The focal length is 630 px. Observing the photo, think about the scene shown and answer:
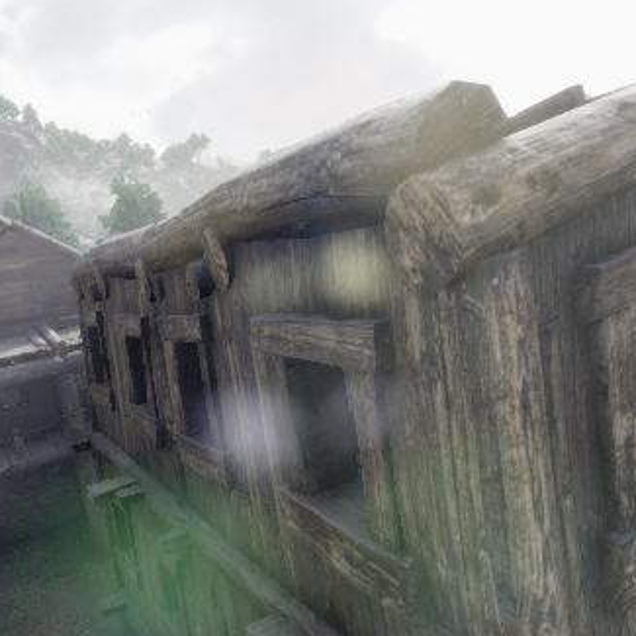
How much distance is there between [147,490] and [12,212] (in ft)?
134

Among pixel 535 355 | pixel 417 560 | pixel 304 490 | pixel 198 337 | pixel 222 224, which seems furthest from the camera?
pixel 198 337

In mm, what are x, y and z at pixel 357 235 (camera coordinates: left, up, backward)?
(-180, 381, -2966)

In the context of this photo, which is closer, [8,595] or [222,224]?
[222,224]

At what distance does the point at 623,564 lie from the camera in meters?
2.70

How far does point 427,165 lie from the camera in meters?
2.46

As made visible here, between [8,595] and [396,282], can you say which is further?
[8,595]

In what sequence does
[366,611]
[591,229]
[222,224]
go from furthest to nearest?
[222,224]
[366,611]
[591,229]

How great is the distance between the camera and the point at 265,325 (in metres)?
3.71

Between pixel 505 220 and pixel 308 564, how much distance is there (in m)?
2.70

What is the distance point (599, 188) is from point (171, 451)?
16.5 feet

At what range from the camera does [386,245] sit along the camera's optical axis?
9.10ft

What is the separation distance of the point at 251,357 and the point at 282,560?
147cm

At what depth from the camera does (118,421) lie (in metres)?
8.86

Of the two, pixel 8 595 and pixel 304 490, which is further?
pixel 8 595

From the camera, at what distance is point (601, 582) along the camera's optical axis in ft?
9.11

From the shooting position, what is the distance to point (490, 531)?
97.3 inches

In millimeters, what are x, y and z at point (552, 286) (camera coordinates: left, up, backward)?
(-972, 125, -2620)

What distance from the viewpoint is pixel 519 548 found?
2440 mm

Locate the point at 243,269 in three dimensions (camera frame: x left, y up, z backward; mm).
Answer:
(496, 315, -4138)

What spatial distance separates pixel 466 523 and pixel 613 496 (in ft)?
2.41

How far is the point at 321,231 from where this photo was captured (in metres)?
3.22

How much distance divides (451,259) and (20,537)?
1885 cm
